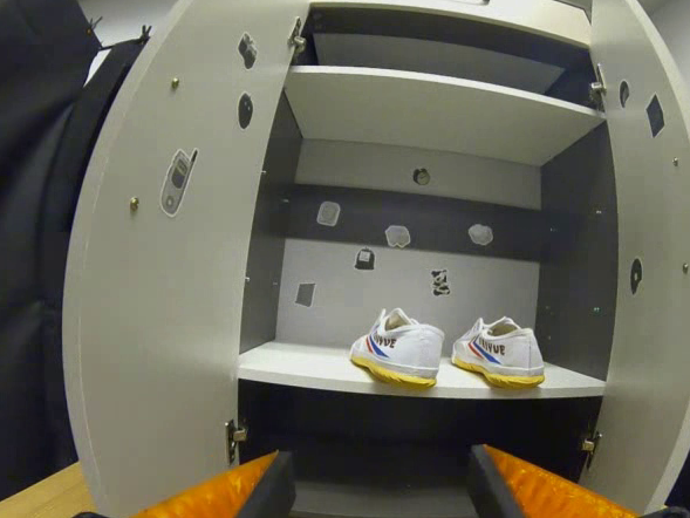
Tell me how far into the scene the shoe cabinet at (439, 109) sits, measured from the camera. (Unit: metres) Tell me briefly. Answer: I'd say 0.552 m.
